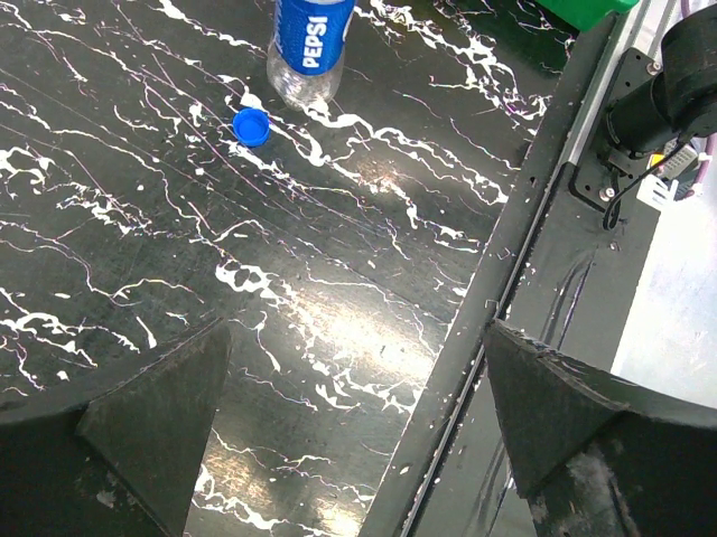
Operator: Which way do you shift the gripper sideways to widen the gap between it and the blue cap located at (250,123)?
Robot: right
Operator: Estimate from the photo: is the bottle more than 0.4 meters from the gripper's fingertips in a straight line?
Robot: no
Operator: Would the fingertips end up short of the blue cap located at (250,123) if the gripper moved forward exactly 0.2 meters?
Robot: yes
